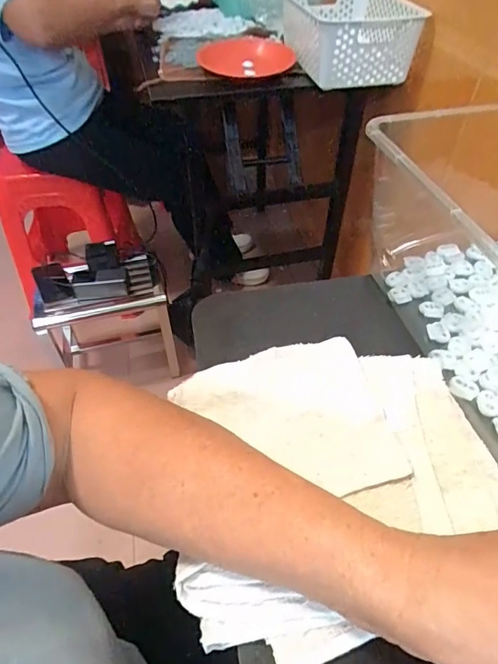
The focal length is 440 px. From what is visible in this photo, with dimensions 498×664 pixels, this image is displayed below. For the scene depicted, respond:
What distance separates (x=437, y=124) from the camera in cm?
71.6

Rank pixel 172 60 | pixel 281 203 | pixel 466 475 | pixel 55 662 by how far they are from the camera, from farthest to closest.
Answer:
pixel 281 203 → pixel 172 60 → pixel 466 475 → pixel 55 662

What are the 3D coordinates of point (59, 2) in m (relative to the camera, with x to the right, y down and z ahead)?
(-0.328, -0.571, 0.763)

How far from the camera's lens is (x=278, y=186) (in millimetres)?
1202

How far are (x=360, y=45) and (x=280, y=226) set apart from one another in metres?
0.631

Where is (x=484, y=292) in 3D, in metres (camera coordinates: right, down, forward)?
(0.227, -0.038, 0.425)

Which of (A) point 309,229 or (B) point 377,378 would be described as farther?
(A) point 309,229

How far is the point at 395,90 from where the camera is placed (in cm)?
88.9

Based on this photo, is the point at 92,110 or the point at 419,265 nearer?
the point at 419,265

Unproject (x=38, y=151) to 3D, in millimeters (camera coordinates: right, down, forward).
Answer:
(-510, -439, 1068)

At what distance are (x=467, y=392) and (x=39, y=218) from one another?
4.305 ft

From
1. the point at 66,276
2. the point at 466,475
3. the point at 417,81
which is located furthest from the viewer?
the point at 66,276

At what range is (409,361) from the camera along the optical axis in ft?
1.164

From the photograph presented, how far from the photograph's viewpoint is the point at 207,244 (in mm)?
1616

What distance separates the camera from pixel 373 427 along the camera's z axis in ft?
1.022

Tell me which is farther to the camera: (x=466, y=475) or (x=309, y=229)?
(x=309, y=229)

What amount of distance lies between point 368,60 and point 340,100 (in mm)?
122

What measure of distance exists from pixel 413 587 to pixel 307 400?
15.9cm

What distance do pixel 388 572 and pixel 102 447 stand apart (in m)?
0.165

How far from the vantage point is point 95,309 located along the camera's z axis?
107.1 cm

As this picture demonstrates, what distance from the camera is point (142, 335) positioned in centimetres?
133.1

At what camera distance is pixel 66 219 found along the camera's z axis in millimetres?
1323

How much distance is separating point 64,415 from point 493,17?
0.849 m
